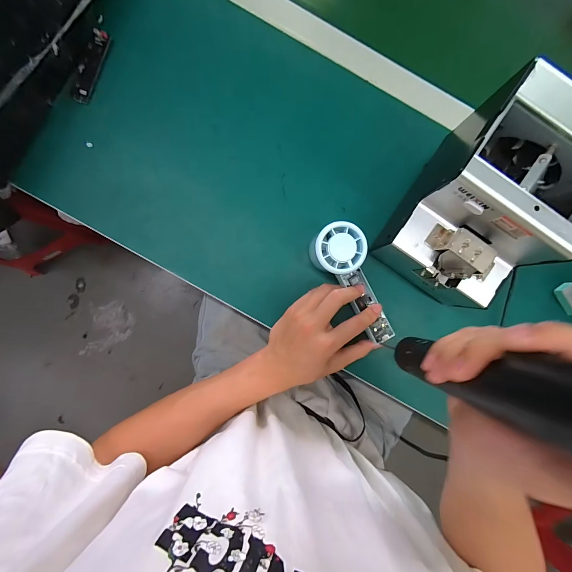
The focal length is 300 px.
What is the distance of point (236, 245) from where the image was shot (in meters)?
0.384

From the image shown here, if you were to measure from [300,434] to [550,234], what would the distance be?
0.316 meters

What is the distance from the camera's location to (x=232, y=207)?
14.97 inches

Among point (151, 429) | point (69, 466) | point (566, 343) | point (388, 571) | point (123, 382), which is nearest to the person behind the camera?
point (566, 343)

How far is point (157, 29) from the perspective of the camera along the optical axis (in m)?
0.371

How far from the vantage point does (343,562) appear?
0.207m

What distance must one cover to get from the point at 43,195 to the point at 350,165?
0.391 m

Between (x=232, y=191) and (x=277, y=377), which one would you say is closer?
(x=277, y=377)

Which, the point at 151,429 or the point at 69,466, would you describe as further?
the point at 151,429

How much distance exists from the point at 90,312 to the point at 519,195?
4.113 ft

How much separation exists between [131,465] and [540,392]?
13.14 inches

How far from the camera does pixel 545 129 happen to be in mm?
257

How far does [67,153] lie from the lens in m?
0.369

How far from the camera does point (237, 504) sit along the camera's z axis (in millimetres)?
217

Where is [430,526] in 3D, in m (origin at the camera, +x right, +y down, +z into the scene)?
(0.159, 0.265, 0.325)

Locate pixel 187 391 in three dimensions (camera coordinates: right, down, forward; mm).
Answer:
(-118, 127, 354)

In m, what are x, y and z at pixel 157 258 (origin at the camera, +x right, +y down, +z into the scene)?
(-0.158, -0.034, 0.362)

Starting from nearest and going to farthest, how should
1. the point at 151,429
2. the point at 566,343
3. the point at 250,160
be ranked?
the point at 566,343
the point at 151,429
the point at 250,160

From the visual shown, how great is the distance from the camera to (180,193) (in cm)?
36.7

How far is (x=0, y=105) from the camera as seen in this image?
0.323 meters

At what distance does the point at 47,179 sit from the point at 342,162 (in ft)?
1.221

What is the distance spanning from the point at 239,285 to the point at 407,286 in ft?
0.713
